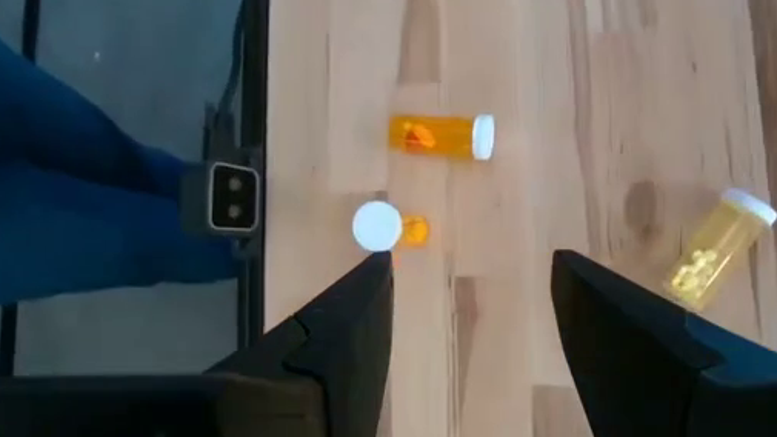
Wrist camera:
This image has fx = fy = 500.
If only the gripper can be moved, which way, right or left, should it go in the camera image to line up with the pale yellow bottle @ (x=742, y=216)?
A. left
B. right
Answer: B
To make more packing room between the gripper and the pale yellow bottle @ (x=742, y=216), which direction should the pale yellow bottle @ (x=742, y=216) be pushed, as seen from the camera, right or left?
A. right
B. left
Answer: A
